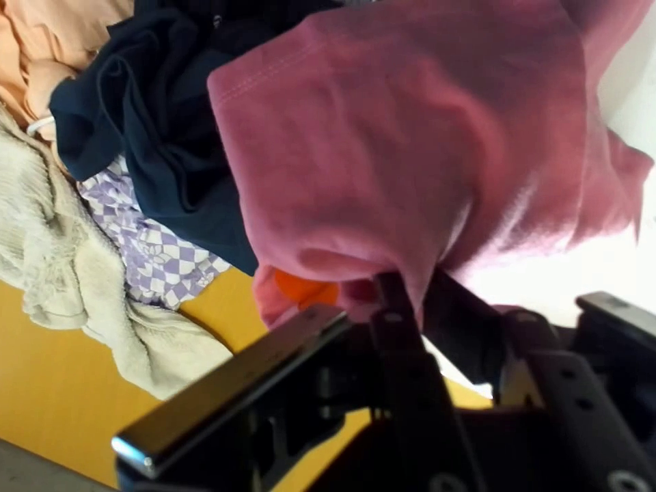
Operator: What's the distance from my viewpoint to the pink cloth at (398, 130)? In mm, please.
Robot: About 161 mm
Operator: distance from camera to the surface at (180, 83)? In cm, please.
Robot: About 32.4 cm
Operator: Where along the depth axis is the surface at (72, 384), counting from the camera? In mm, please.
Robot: About 633 mm
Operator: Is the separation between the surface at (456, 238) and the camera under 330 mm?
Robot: Yes
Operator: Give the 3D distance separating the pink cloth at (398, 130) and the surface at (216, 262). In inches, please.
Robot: About 14.7 in
